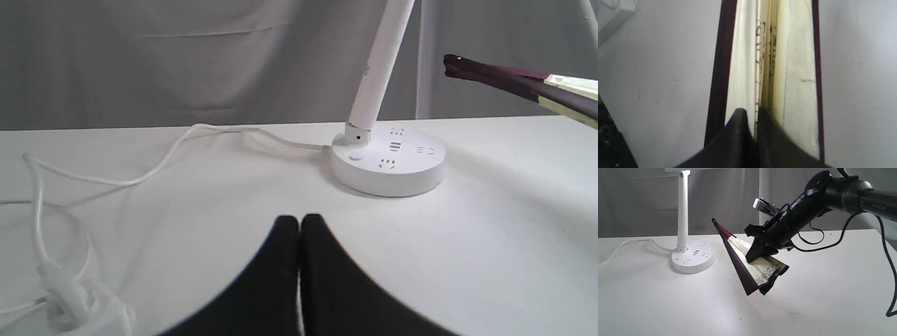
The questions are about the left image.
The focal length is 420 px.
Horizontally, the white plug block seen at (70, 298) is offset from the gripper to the left.
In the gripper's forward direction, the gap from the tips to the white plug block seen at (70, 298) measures 15.2 centimeters.
